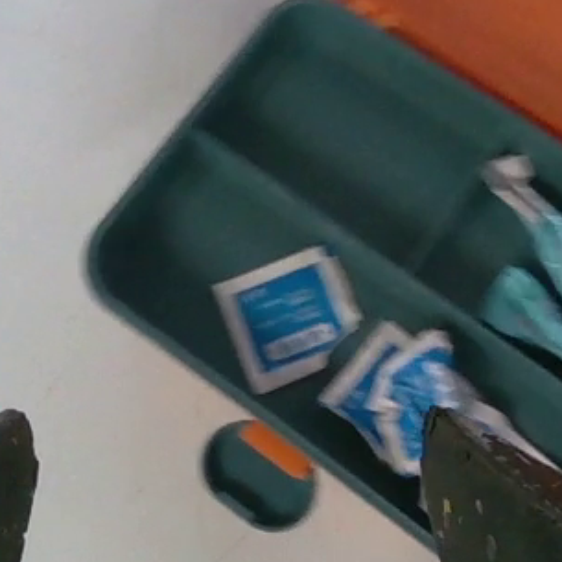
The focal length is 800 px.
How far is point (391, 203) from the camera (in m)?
0.328
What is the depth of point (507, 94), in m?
0.318
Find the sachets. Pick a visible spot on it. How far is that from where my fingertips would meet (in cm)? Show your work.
Where the fingertips would meet: pixel (226, 422), depth ≈ 14.9 cm
Sachets: pixel (286, 316), depth ≈ 32.5 cm
Forward = object depth − fingertip depth = 32.5 − 14.9 = 17.6 cm
Right of the fingertips ≈ 2.4 cm
Down from the fingertips ≈ -2.3 cm
Distance = √(forward² + right² + down²) = √(17.6² + 2.4² + (-2.3)²) = 17.9 cm
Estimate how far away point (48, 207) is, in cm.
45.1
